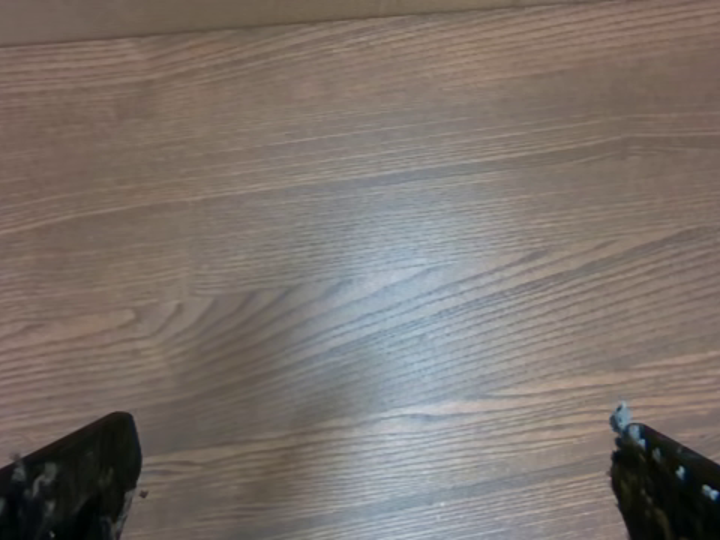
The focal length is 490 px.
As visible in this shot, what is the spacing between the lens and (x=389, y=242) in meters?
0.446

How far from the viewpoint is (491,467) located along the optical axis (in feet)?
1.373

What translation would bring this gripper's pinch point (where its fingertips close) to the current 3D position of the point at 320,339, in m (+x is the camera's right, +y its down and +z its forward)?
(-0.038, 0.027, 0.333)

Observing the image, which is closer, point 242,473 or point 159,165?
point 242,473

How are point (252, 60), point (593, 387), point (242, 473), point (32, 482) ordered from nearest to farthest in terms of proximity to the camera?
point (32, 482) → point (242, 473) → point (593, 387) → point (252, 60)

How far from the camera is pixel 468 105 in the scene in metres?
0.473

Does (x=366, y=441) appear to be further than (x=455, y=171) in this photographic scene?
No

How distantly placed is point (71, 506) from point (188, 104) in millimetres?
438

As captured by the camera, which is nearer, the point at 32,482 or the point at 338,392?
the point at 32,482

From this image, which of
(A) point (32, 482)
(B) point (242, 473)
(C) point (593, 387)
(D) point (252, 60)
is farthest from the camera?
(D) point (252, 60)

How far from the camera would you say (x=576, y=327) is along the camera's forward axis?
0.443 meters

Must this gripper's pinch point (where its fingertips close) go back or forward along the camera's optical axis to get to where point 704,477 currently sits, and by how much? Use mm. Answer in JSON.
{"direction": "back", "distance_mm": 27}

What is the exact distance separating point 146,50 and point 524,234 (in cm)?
39.5

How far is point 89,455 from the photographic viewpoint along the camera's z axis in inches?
3.19

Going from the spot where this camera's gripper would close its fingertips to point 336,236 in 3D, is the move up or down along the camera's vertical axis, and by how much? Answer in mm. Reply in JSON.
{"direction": "up", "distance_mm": 64}

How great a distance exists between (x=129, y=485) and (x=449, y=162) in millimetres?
415

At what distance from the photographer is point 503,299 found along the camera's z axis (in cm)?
44.3

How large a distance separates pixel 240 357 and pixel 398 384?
5.42 inches

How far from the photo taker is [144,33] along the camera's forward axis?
1.514 feet

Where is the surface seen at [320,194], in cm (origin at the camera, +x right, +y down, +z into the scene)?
(-3.6, -6.9, 45.0)

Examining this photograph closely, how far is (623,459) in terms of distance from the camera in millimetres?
90

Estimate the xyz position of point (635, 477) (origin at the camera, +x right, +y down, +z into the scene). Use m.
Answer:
(0.050, 0.038, 0.085)

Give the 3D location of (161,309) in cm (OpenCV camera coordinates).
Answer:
(-17.0, 3.4, 42.5)

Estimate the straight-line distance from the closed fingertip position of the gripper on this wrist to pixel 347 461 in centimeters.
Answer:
34.3

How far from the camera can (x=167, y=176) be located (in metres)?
0.444

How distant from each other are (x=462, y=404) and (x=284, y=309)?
17.8cm

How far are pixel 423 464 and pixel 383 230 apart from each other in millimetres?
209
